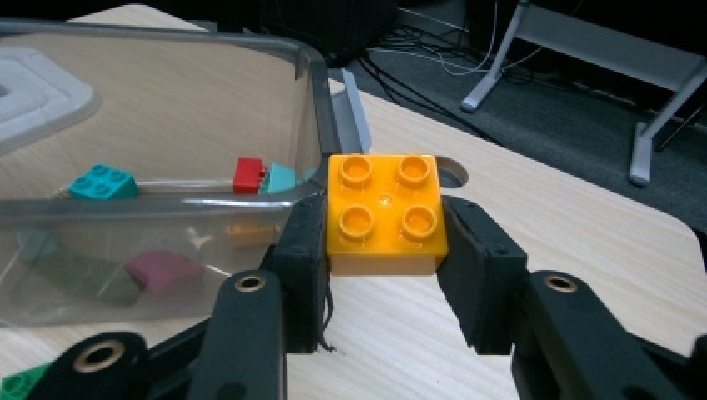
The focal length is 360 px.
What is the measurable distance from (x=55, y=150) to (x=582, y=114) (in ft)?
6.930

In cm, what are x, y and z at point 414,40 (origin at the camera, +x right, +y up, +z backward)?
(36.3, 93.8, -213.5)

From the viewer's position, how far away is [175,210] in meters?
0.142

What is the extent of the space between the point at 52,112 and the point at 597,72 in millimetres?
2383

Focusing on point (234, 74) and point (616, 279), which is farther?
point (616, 279)

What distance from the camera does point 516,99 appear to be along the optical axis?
1.831 metres

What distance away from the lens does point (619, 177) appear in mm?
1501

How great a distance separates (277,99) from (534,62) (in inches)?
84.79

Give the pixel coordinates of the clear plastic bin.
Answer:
[150,117]

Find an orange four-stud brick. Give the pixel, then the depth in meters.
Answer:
[384,214], 0.098 meters

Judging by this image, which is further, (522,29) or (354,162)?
(522,29)

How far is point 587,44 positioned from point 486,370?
74.50 inches

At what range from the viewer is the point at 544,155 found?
1529mm

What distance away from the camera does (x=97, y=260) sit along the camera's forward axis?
0.174 metres

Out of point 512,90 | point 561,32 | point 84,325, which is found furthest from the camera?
point 512,90

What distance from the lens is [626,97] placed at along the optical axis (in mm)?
1964

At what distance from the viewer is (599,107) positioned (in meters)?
1.898

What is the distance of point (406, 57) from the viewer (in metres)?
1.981

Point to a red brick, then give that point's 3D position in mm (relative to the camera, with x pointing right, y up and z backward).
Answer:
(249, 175), at (-83, 19, -290)

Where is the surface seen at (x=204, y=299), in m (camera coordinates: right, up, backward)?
(-0.092, -0.062, -0.223)
